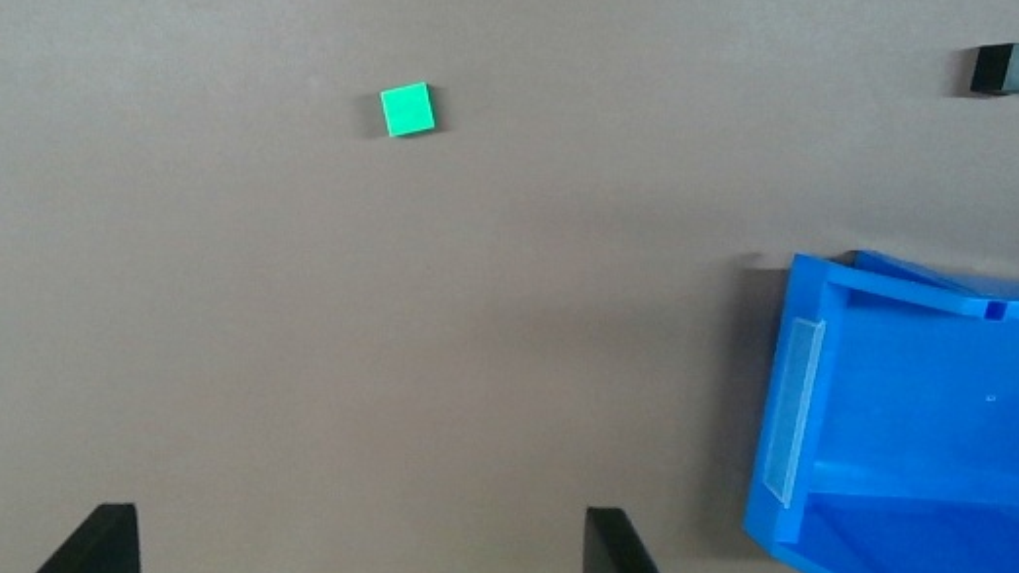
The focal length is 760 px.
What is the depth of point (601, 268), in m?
0.62
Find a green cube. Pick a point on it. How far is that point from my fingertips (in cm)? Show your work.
Where the fingertips would meet: at (363, 556), depth: about 16.4 cm
Green cube: at (407, 108), depth: about 57.7 cm
Forward = object depth - fingertip depth = 57.7 - 16.4 = 41.3 cm
Right of the fingertips: about 0.8 cm
Down from the fingertips: about -18.5 cm
Distance = sqrt(forward^2 + right^2 + down^2) = sqrt(41.3^2 + 0.8^2 + (-18.5)^2) = 45.3 cm
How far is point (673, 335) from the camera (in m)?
0.64
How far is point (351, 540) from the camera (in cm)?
68.5
